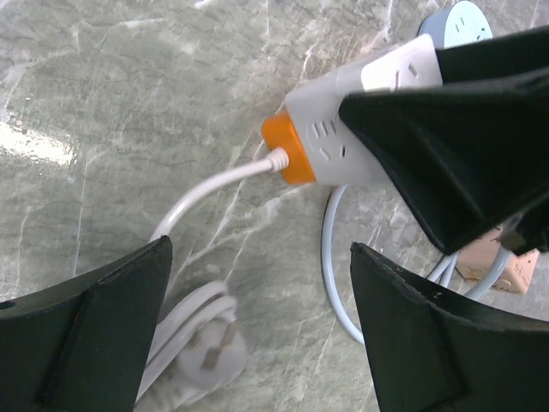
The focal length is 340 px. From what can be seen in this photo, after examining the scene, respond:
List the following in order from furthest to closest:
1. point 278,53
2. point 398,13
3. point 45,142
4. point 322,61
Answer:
point 398,13 → point 322,61 → point 278,53 → point 45,142

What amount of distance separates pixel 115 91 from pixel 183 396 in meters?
0.159

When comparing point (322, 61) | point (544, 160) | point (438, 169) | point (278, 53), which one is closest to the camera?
point (544, 160)

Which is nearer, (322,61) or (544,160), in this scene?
(544,160)

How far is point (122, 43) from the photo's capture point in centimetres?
17.4

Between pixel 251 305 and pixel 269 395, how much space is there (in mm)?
66

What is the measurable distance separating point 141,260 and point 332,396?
21.6cm

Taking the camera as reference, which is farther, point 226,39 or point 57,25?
point 226,39

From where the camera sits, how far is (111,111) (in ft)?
0.565

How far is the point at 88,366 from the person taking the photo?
8.4cm

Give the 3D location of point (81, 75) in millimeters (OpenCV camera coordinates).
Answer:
(-95, -65, 165)

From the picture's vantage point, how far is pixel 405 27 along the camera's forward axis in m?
0.306

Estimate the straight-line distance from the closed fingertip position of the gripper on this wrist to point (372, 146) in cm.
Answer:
6.8

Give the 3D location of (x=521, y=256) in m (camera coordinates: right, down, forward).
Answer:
(0.097, 0.019, 0.130)

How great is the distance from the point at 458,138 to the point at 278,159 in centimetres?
10.9

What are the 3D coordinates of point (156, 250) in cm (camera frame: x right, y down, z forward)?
(-4.6, 1.6, 13.1)

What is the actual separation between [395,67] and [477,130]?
0.062 meters

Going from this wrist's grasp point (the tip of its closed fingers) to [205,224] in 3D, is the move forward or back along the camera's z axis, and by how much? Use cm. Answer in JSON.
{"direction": "forward", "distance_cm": 5.3}

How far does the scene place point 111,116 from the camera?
0.566ft

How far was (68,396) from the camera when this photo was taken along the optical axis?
0.254 ft

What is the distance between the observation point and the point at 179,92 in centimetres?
19.2

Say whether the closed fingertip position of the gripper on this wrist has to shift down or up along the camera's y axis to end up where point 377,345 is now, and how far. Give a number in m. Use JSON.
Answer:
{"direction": "down", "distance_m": 0.028}

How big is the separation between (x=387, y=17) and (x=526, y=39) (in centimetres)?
17.6

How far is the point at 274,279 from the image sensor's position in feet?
0.755

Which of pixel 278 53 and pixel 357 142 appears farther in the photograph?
pixel 278 53

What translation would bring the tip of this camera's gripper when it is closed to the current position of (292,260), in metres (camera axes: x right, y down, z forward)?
(0.020, 0.019, 0.089)

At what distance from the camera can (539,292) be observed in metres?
0.496
